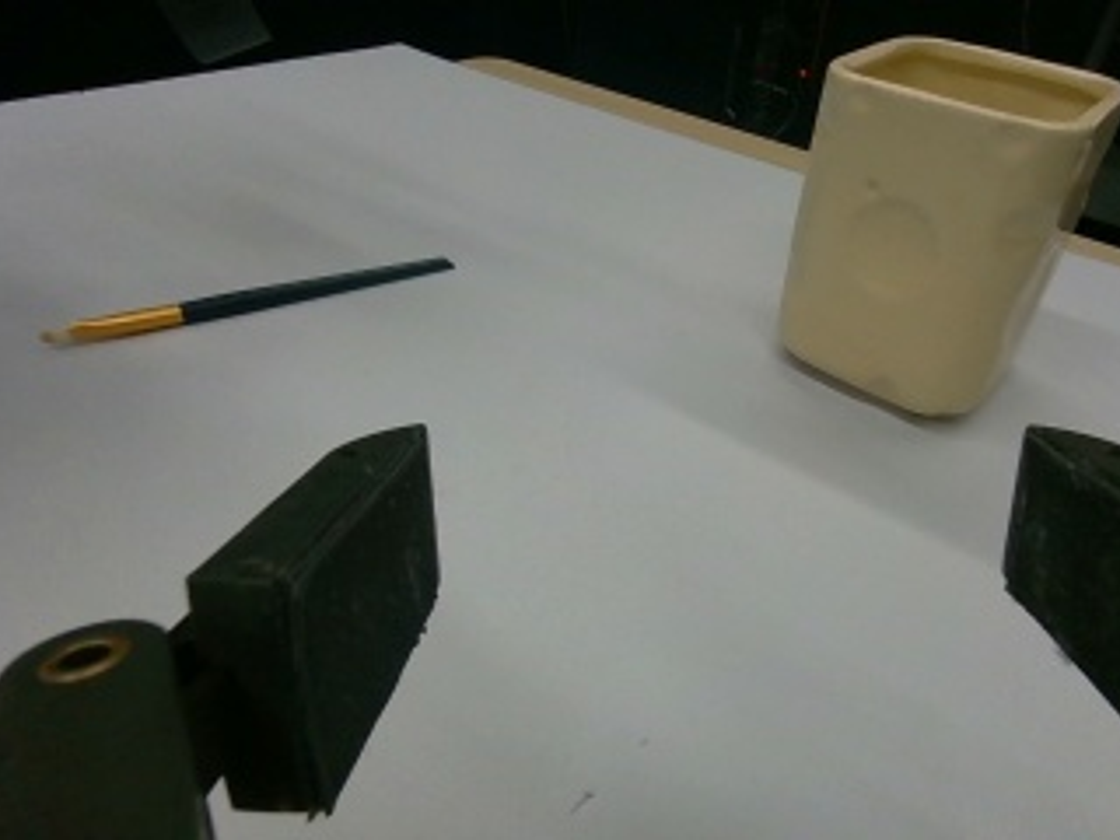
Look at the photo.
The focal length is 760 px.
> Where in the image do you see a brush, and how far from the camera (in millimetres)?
x=267, y=299, 301 mm
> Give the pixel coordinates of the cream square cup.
x=939, y=225
